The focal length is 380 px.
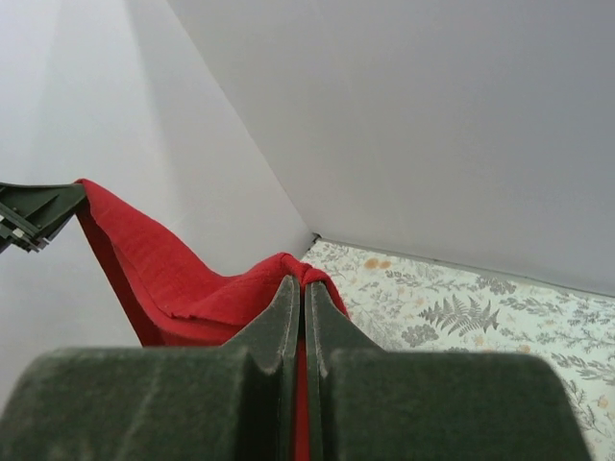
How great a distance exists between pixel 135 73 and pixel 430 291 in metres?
0.802

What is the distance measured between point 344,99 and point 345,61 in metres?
0.078

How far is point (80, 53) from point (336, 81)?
0.513 meters

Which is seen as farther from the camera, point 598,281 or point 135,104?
point 135,104

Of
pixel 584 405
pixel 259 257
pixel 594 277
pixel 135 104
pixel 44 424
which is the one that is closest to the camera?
pixel 44 424

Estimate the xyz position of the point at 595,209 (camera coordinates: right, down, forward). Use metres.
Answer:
(0.450, -0.039, 0.584)

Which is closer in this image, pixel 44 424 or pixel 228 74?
pixel 44 424

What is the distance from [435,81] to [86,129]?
26.86 inches

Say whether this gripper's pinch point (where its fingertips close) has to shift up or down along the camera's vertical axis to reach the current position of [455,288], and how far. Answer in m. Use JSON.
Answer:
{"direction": "down", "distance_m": 0.096}

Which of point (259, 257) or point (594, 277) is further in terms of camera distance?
point (259, 257)

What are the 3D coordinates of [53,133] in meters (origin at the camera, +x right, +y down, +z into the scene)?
(-0.499, -0.198, 0.732)

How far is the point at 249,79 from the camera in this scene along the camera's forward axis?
87.5 cm

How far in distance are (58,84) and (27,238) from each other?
1.563 feet

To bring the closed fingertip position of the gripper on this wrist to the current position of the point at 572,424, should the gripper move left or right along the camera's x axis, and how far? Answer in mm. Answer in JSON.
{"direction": "right", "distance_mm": 23}

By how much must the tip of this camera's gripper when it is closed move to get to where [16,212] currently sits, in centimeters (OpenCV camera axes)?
(-31.9, -4.3, 26.2)

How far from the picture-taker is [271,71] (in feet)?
2.677

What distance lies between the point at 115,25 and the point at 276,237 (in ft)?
2.133

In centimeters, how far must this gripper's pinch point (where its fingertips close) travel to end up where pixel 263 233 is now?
96.7

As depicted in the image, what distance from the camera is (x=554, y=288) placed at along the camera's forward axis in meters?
0.701

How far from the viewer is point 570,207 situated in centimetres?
60.8

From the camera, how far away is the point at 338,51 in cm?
68.0

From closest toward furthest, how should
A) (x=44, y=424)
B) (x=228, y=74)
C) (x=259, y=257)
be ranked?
(x=44, y=424) < (x=228, y=74) < (x=259, y=257)

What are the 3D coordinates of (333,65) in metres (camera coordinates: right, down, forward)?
(0.049, -0.319, 0.710)

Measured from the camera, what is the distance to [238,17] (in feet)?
2.493

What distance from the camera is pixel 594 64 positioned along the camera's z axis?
0.462 meters

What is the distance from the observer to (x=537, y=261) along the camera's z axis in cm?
72.2

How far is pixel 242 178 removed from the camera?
1034 millimetres
